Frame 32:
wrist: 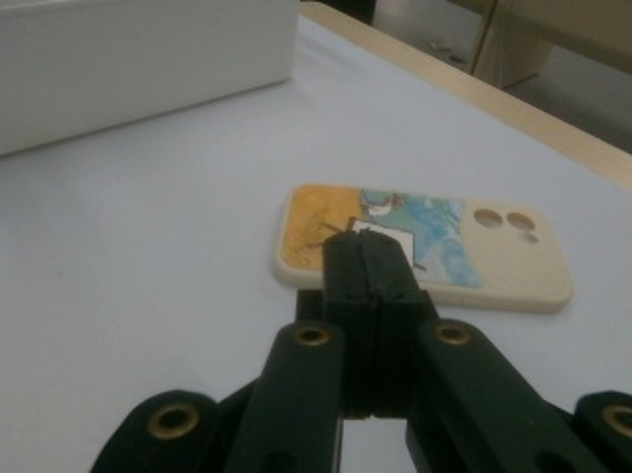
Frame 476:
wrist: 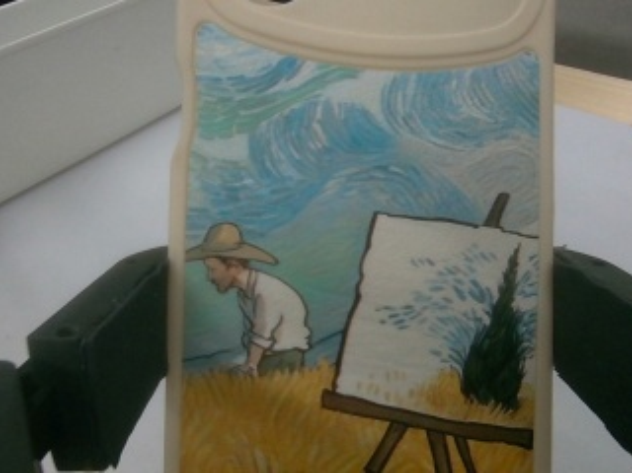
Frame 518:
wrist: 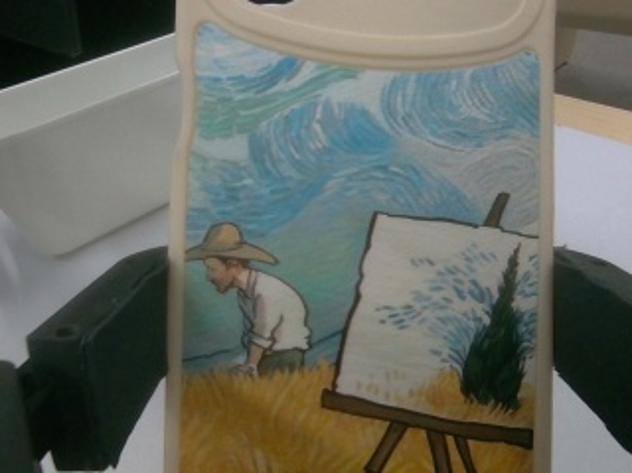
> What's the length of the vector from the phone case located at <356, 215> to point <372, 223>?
Roughly 0.3 cm
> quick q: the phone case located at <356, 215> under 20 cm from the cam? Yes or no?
Yes
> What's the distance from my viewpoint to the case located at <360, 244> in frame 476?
Roughly 7.6 cm
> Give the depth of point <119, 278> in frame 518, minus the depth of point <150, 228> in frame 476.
-20.6 cm
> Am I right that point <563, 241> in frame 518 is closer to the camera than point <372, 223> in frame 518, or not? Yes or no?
No
